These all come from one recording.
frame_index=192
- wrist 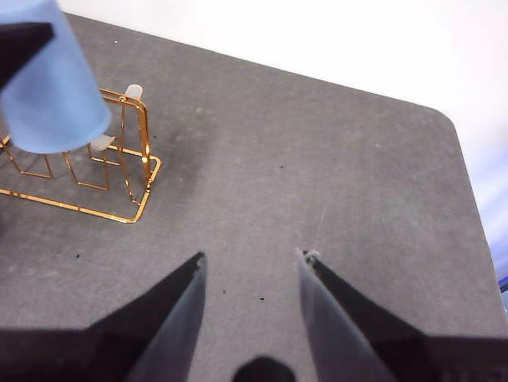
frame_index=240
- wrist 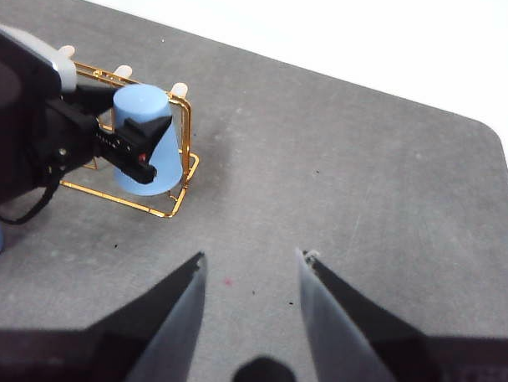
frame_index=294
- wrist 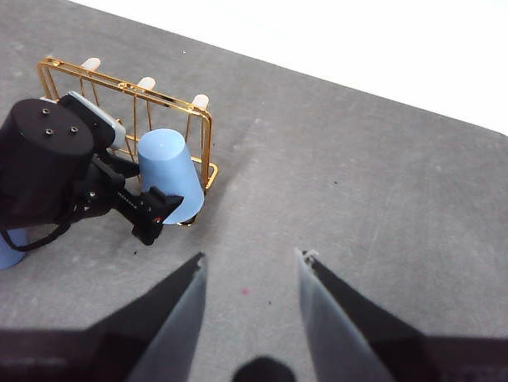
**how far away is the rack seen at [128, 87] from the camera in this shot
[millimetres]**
Roughly 462 millimeters

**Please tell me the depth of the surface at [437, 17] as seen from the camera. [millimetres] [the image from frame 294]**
Roughly 671 millimeters

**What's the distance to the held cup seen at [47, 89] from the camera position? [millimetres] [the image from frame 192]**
Roughly 218 millimeters

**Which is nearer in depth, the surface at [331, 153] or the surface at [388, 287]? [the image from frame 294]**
The surface at [388, 287]

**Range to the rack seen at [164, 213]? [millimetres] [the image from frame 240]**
Roughly 546 millimeters

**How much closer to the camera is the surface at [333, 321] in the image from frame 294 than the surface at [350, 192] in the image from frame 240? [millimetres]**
541 millimeters

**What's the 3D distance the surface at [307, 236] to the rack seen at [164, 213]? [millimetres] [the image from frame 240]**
Roughly 215 millimeters

